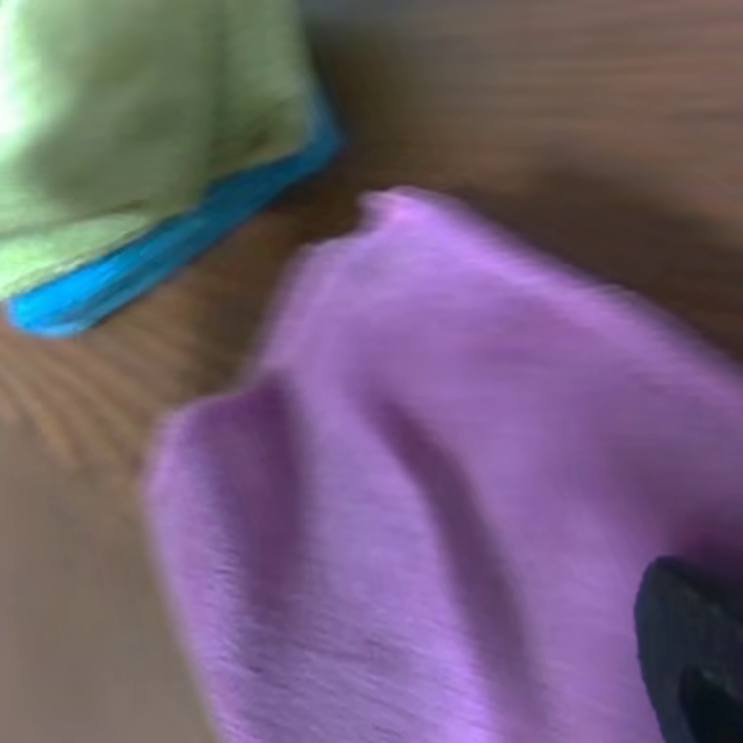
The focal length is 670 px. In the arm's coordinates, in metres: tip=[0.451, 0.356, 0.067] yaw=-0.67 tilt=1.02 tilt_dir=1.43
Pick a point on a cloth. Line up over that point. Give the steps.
Cloth: pixel (73, 110)
Where the gripper would land: (437, 624)
Gap right in the image ≈ -0.081 m
Gap up in the image ≈ 0.138 m
Image right, in the arm's axes = (cos(yaw), sin(yaw)) = (cos(-0.67), sin(-0.67)) = (0.784, -0.621)
Image up, in the arm's axes = (-sin(yaw), cos(yaw)) = (0.621, 0.784)
Move = gap right · image right + gap up · image up = -0.081 · (0.784, -0.621) + 0.138 · (0.621, 0.784) = (0.022, 0.158) m
New position = tip + move = (0.451, 0.356) + (0.022, 0.158) = (0.473, 0.514) m
Distance to move = √(0.022² + 0.158²) = 0.160 m
Already lined up (within 0.02 m)? 0.160 ≥ 0.02, so no
